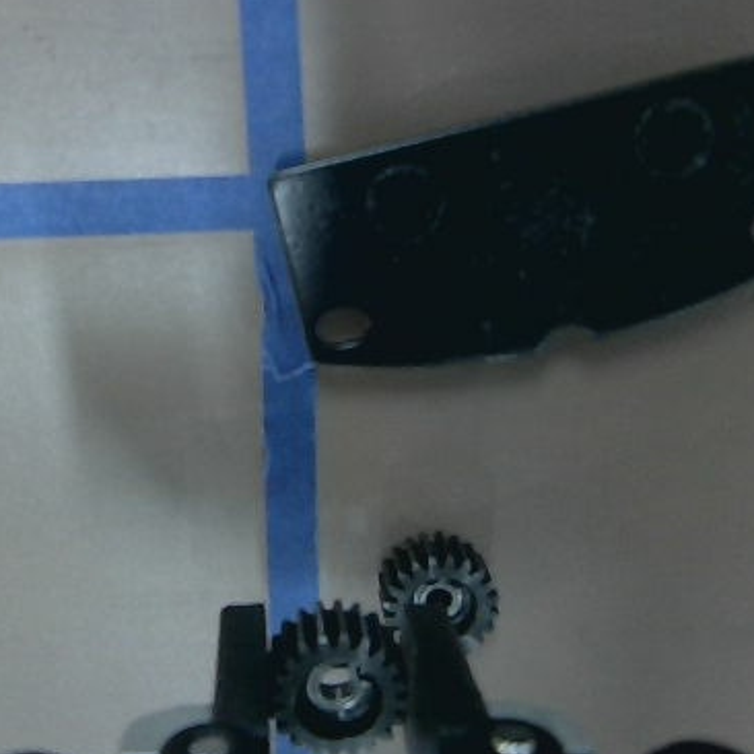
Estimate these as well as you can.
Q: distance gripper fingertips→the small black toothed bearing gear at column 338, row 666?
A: My estimate: 1.2 cm.
